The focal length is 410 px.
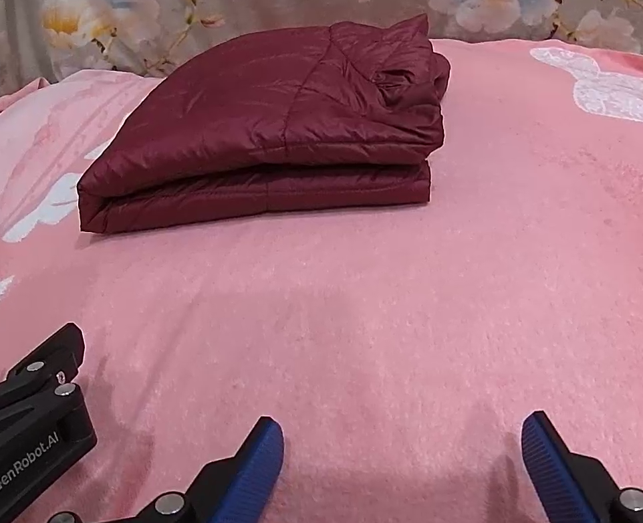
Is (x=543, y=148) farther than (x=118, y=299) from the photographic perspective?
Yes

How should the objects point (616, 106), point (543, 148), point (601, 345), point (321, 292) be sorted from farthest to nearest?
point (616, 106)
point (543, 148)
point (321, 292)
point (601, 345)

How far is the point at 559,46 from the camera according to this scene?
512 mm

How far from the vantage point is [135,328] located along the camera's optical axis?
0.194 metres

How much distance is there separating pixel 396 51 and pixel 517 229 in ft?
0.555

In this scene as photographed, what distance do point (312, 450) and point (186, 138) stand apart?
0.626 feet

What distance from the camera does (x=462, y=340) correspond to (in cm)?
15.5

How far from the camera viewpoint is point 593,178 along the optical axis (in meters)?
0.240

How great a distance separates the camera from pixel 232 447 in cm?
13.5

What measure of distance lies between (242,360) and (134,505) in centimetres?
7.6

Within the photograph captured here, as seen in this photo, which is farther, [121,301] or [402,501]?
[121,301]

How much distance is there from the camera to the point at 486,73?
0.420 meters

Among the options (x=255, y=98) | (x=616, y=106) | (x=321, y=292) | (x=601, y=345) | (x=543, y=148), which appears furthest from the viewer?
(x=616, y=106)

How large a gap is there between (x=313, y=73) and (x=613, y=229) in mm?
218

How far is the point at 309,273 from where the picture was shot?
0.203 meters

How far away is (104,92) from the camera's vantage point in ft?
1.818

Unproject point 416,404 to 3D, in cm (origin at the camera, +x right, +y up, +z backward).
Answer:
(3.3, -5.1, -13.7)

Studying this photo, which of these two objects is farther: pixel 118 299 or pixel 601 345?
pixel 118 299

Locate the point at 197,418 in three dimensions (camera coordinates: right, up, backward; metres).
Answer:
(-0.050, -0.059, -0.148)

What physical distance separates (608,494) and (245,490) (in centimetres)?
8.3

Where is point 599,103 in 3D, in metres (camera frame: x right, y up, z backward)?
(0.293, 0.187, -0.353)

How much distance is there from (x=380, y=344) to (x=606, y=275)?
0.120 m

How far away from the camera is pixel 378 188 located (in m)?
0.229
